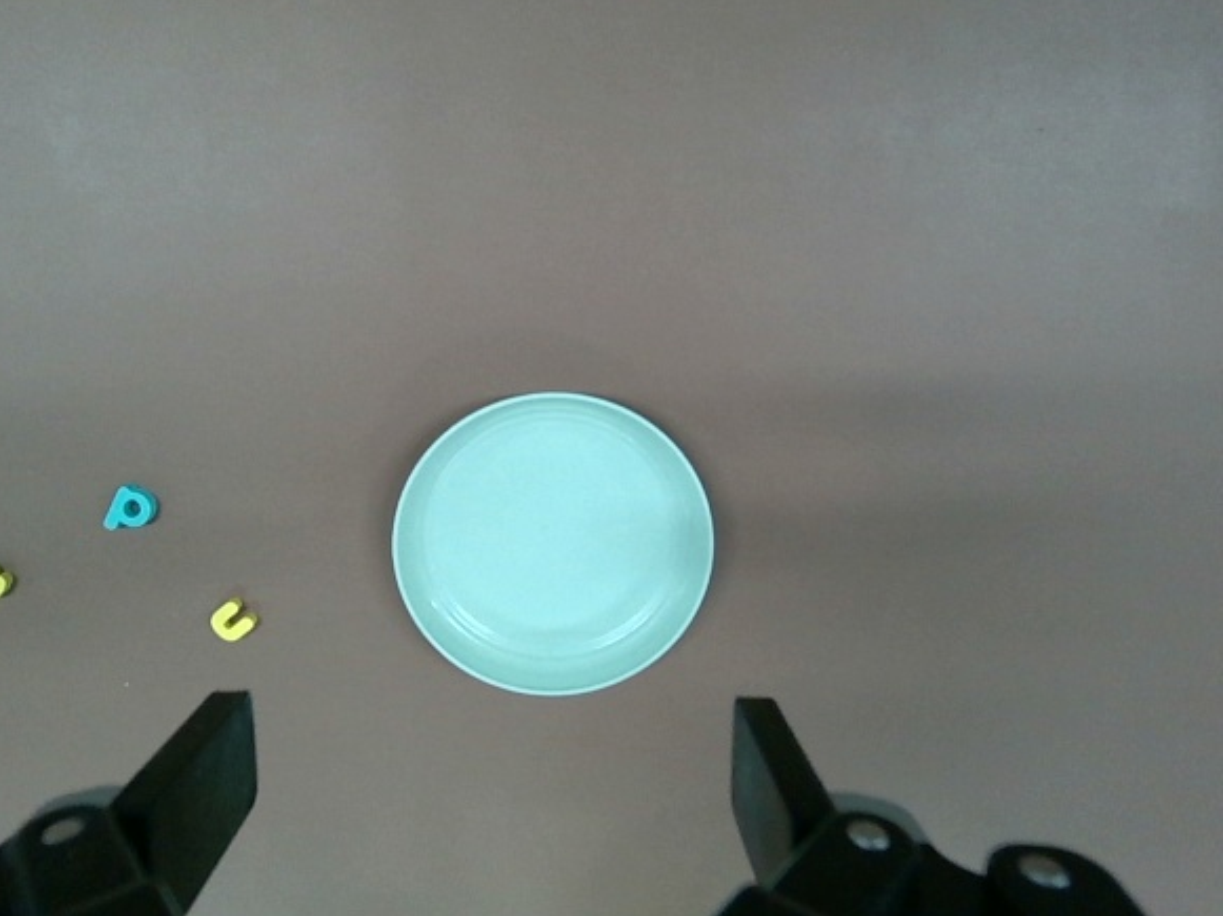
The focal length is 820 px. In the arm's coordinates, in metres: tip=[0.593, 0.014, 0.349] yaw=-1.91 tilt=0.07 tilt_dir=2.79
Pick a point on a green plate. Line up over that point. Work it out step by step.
Green plate: at (554, 542)
Where the gripper would land: (531, 414)
Offset right in the image ≈ 0.013 m
Offset up in the image ≈ -0.085 m
Image right, in the arm's axes = (cos(yaw), sin(yaw)) = (cos(-1.91), sin(-1.91)) = (-0.333, -0.943)
Image up, in the arm's axes = (-sin(yaw), cos(yaw)) = (0.943, -0.333)
Move = offset right × image right + offset up × image up = 0.013 × (-0.333, -0.943) + (-0.085) × (0.943, -0.333) = (-0.084, 0.016) m
New position = tip + move = (0.593, 0.014) + (-0.084, 0.016) = (0.509, 0.030) m
Length of the move = √((-0.084)² + 0.016²) = 0.086 m
Already lined up (within 0.02 m)? 0.086 ≥ 0.02, so no
